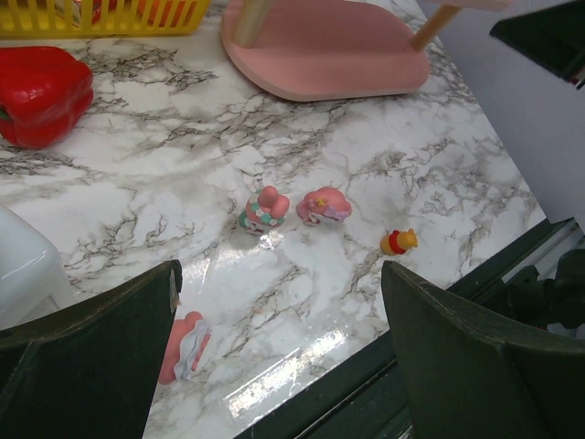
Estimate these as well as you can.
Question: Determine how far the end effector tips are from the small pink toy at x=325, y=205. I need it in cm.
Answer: 24.7 centimeters

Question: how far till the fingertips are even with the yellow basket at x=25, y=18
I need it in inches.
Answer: 11.1 inches

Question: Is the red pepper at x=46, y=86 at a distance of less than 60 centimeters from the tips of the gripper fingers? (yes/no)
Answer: yes

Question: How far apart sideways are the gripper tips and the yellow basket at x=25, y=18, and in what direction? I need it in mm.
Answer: 249 millimeters to the left

